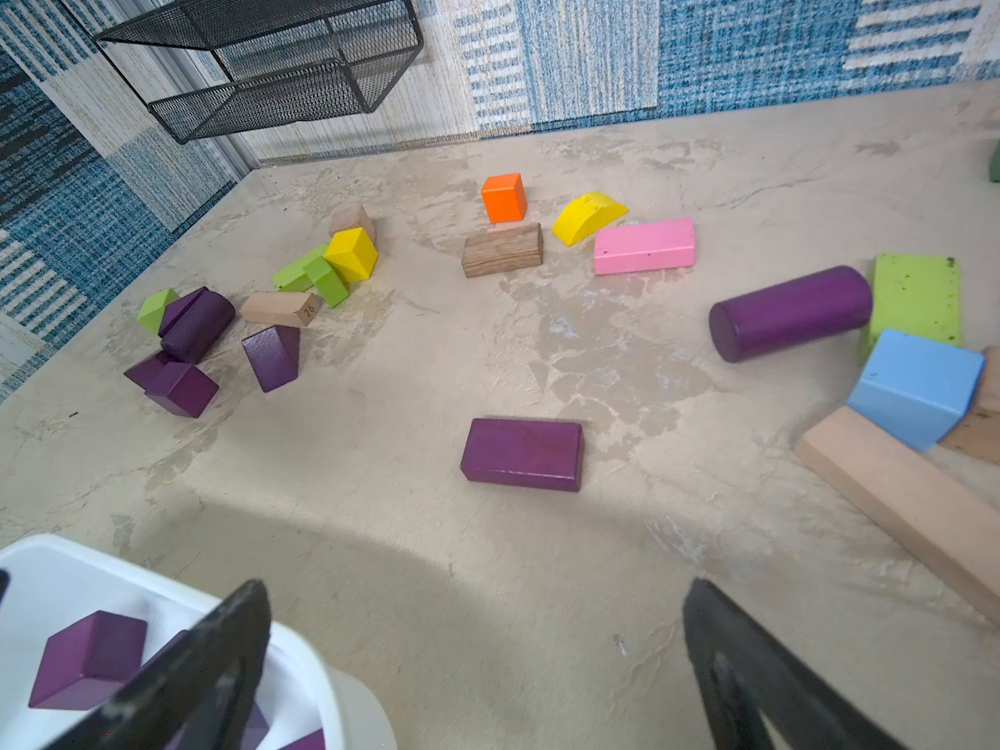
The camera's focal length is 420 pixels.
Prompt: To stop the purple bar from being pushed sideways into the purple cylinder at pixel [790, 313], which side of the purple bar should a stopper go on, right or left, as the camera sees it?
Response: right

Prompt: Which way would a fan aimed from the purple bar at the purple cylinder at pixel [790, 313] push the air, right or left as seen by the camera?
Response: right

